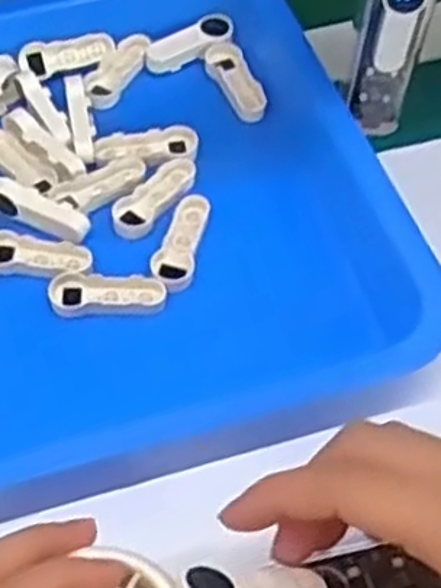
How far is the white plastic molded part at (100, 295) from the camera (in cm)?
41.0
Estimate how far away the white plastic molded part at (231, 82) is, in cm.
48.2
